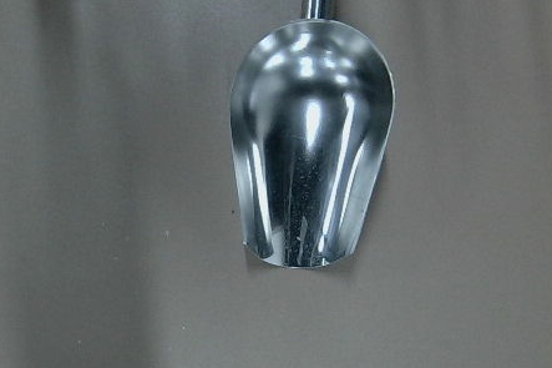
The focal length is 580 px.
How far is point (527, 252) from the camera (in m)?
0.37
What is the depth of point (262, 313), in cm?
37.6
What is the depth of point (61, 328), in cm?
38.4
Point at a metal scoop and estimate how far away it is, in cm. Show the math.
Position in the image: (313, 174)
Edge pixels: (231, 114), (393, 114)
Size in the image = 393 - 231 = 162 px
True size ~ 9.4 cm
Distance from the camera = focal length * true size / size in the image = 580 * 9.4 / 162 = 33.7 cm
